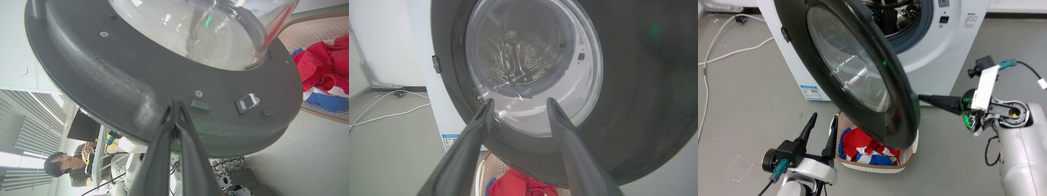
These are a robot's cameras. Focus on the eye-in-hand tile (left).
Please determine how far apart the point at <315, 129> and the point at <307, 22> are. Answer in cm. About 33.2 centimeters
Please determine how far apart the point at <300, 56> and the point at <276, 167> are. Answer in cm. About 42.2 centimeters
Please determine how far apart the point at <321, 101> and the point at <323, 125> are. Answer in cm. About 13.9 centimeters
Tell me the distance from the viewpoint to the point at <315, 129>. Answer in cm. About 41.8 centimeters
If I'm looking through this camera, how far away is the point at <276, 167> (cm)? About 51.6 centimeters
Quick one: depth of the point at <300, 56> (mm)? About 383 millimeters
